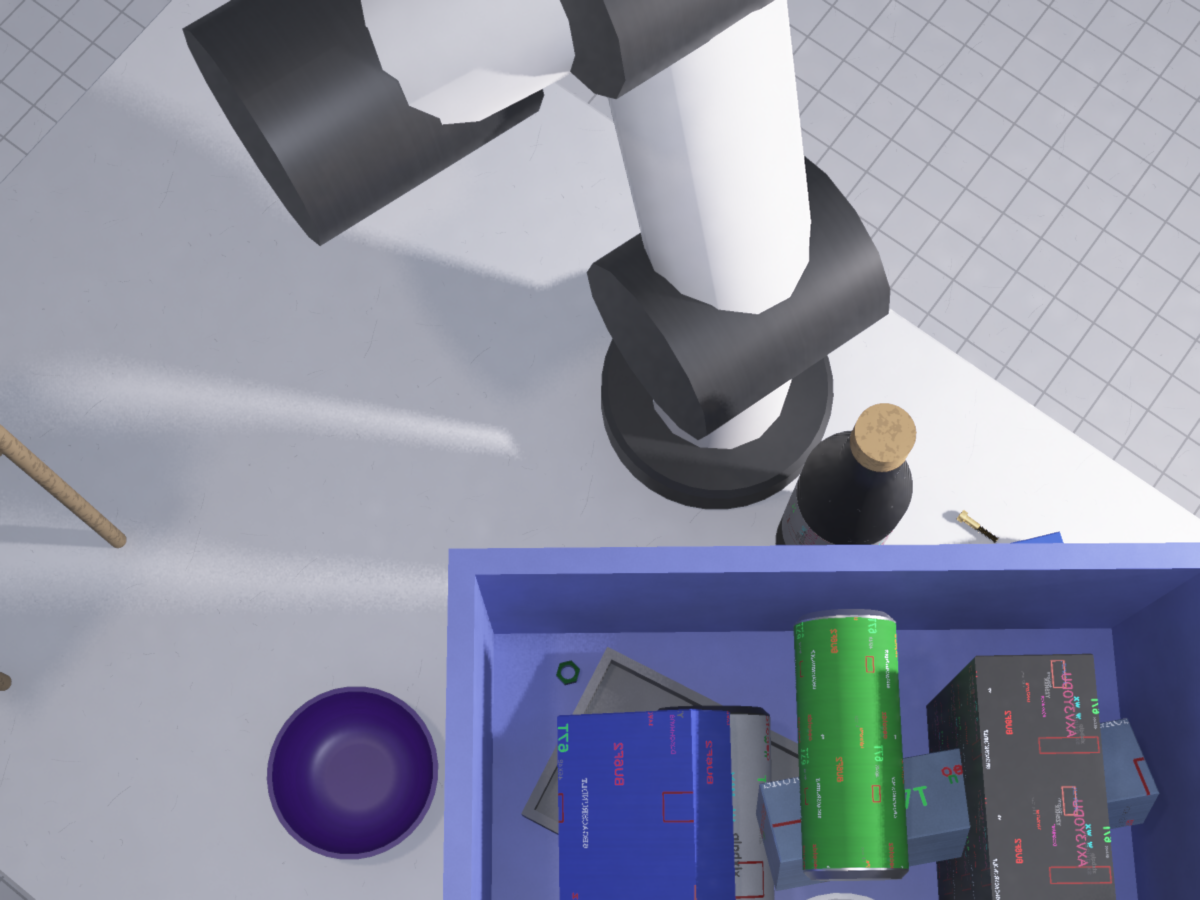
Question: What distance is there between the point at (786,728) and the bottle @ (853,483)?
Options: 29 cm | 21 cm
Answer: 21 cm

Question: Depth to the bolt @ (976,525), please.
Options: 64 cm | 169 cm | 104 cm
Answer: 104 cm

Question: How much is the distance from the point at (678,477) to the nut @ (562,667)?
Options: 13 cm | 19 cm
Answer: 13 cm

